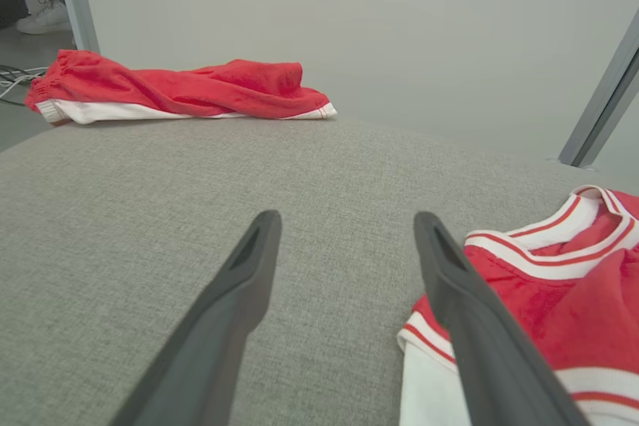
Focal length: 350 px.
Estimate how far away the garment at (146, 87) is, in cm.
33.3
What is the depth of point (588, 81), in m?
0.58
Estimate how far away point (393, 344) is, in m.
0.17
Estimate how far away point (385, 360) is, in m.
0.17
